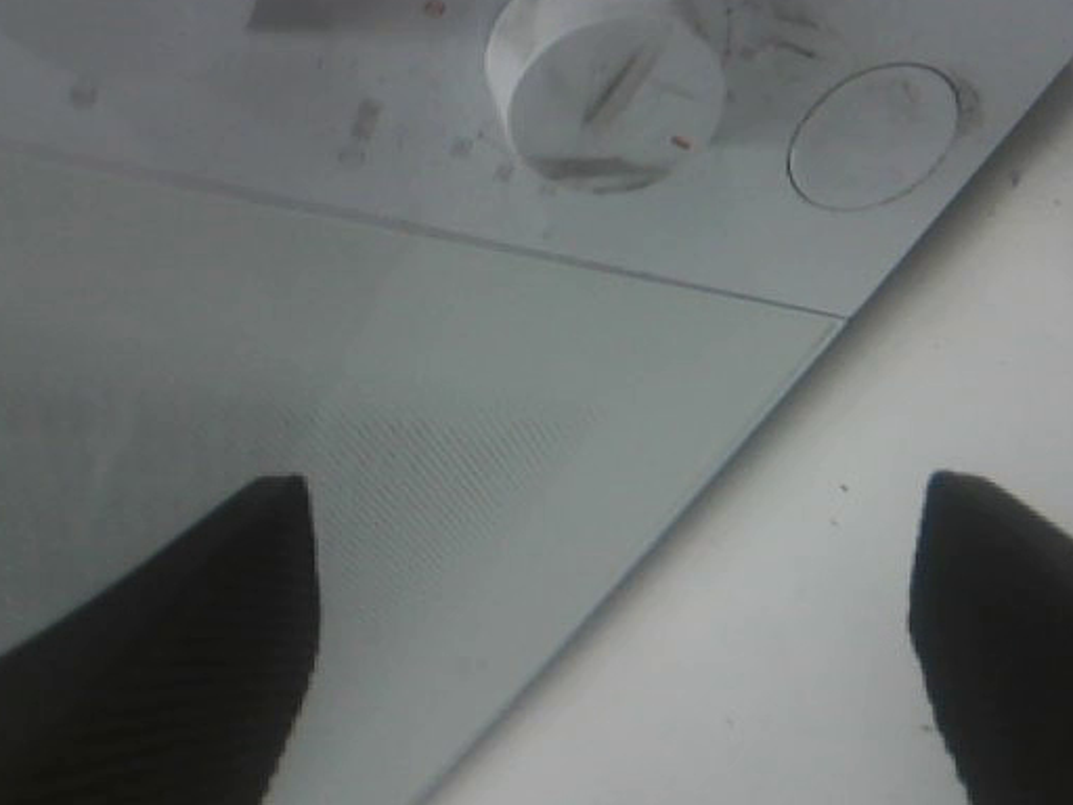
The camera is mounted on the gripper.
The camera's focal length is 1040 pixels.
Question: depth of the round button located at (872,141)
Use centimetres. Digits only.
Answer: 20.7

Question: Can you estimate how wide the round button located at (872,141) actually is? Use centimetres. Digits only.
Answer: 3.4

